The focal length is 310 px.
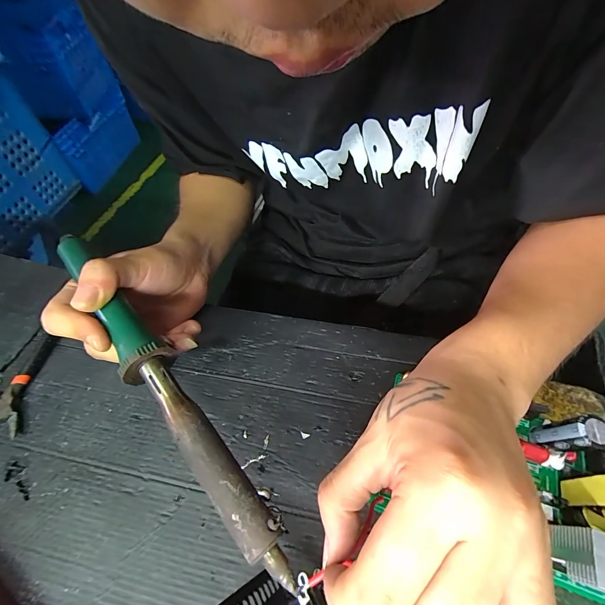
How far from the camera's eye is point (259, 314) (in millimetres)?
294

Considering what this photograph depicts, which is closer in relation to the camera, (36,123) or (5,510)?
(5,510)

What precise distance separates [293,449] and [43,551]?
17.1 cm

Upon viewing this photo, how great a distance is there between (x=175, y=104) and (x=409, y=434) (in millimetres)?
342

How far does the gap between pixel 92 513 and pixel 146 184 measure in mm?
1754

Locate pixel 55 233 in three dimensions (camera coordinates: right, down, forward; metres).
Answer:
(-0.463, -0.130, 0.605)

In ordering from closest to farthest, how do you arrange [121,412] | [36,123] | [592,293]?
[592,293], [121,412], [36,123]

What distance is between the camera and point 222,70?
250mm

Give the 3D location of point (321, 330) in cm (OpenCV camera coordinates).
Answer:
(1.8, 2.6, 27.9)

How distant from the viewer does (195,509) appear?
0.694 ft

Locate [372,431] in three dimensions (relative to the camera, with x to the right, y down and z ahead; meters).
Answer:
(0.036, 0.065, 0.155)

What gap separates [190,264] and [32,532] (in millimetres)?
212

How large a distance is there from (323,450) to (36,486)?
0.206 m

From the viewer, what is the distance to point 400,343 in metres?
0.268

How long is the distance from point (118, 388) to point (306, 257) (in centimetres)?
25.9

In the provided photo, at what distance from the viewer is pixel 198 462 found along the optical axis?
0.161 m

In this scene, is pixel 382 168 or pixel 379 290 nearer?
pixel 382 168

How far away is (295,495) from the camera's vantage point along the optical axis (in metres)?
0.210

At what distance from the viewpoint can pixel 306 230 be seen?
16.14 inches

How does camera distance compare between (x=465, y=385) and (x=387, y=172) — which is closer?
(x=465, y=385)

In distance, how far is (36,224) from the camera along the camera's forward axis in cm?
55.4

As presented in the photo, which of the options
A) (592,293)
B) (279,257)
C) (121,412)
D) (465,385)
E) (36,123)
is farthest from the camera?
(36,123)

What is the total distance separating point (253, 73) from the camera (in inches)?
9.50
